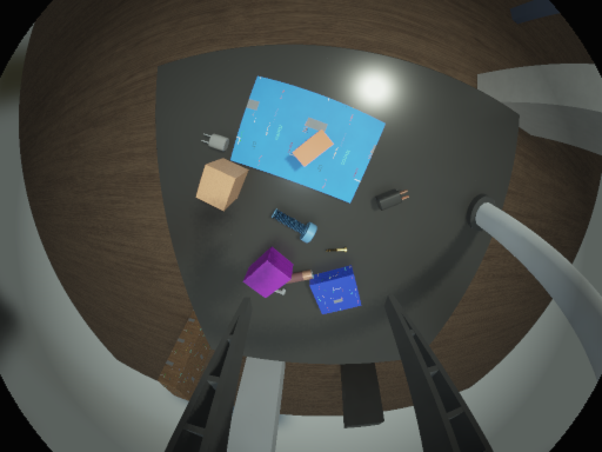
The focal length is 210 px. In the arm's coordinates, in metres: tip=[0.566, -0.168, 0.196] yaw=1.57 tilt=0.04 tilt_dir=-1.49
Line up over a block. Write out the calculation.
Block: at (313, 147)
Going straight down, the gripper lands at: (315, 183)
Offset right in the picture ≈ -0.004 m
Offset up in the picture ≈ 0.067 m
Picture right, in the arm's axes = (cos(yaw), sin(yaw)) = (cos(1.57), sin(1.57)) = (0.001, 1.000)
Picture up, in the arm's axes = (-sin(yaw), cos(yaw)) = (-1.000, 0.001)
Move = offset right * picture right + offset up * picture up = -0.004 * (0.001, 1.000) + 0.067 * (-1.000, 0.001) = (-0.067, -0.004) m
Target = tip + move = (0.566, -0.168) + (-0.067, -0.004) = (0.499, -0.172) m
Length of the move = sqrt((-0.067)^2 + (-0.004)^2) = 0.067 m
Lined up already (within 0.02 m)? 0.067 >= 0.02, so no
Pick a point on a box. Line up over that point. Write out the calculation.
Box: at (221, 183)
Going straight down, the gripper lands at: (315, 183)
Offset right in the picture ≈ -0.146 m
Offset up in the picture ≈ 0.019 m
Picture right, in the arm's axes = (cos(yaw), sin(yaw)) = (cos(1.57), sin(1.57)) = (0.001, 1.000)
Picture up, in the arm's axes = (-sin(yaw), cos(yaw)) = (-1.000, 0.001)
Move = offset right * picture right + offset up * picture up = -0.146 * (0.001, 1.000) + 0.019 * (-1.000, 0.001) = (-0.019, -0.146) m
Target = tip + move = (0.566, -0.168) + (-0.019, -0.146) = (0.547, -0.314) m
Length of the move = sqrt((-0.019)^2 + (-0.146)^2) = 0.147 m
Lined up already (within 0.02 m)? 0.147 >= 0.02, so no
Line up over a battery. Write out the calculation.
Battery: at (301, 276)
Going straight down, the gripper lands at: (315, 183)
Offset right in the picture ≈ -0.025 m
Offset up in the picture ≈ -0.198 m
Picture right, in the arm's axes = (cos(yaw), sin(yaw)) = (cos(1.57), sin(1.57)) = (0.001, 1.000)
Picture up, in the arm's axes = (-sin(yaw), cos(yaw)) = (-1.000, 0.001)
Move = offset right * picture right + offset up * picture up = -0.025 * (0.001, 1.000) + (-0.198) * (-1.000, 0.001) = (0.198, -0.025) m
Target = tip + move = (0.566, -0.168) + (0.198, -0.025) = (0.764, -0.193) m
Length of the move = sqrt(0.198^2 + (-0.025)^2) = 0.200 m
Lined up already (within 0.02 m)? 0.200 >= 0.02, so no
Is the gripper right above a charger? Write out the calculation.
Charger: at (389, 199)
Going straight down, the gripper lands at: (315, 183)
Offset right in the picture ≈ 0.134 m
Offset up in the picture ≈ -0.020 m
Picture right, in the arm's axes = (cos(yaw), sin(yaw)) = (cos(1.57), sin(1.57)) = (0.001, 1.000)
Picture up, in the arm's axes = (-sin(yaw), cos(yaw)) = (-1.000, 0.001)
Move = offset right * picture right + offset up * picture up = 0.134 * (0.001, 1.000) + (-0.020) * (-1.000, 0.001) = (0.020, 0.134) m
Target = tip + move = (0.566, -0.168) + (0.020, 0.134) = (0.586, -0.034) m
Length of the move = sqrt(0.020^2 + 0.134^2) = 0.135 m
Lined up (within 0.02 m)? 0.135 >= 0.02, so no
